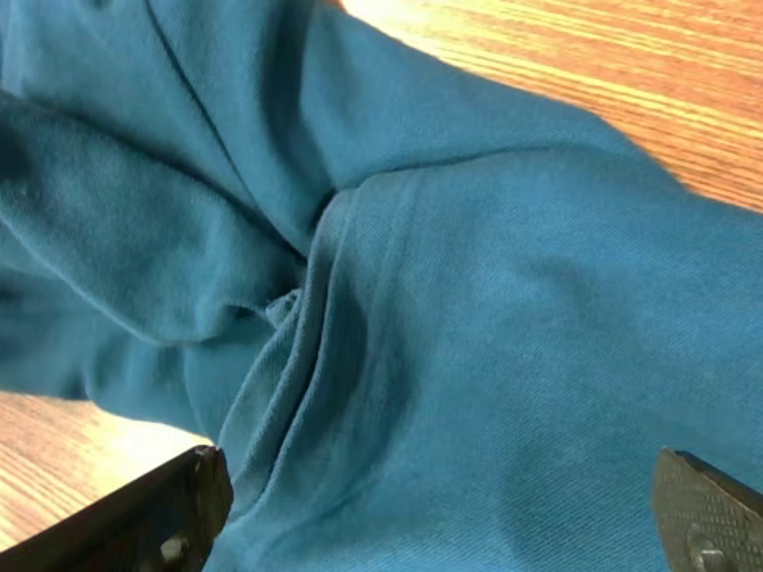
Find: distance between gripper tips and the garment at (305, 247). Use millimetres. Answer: 132 mm
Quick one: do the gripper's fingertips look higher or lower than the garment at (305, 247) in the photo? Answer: lower
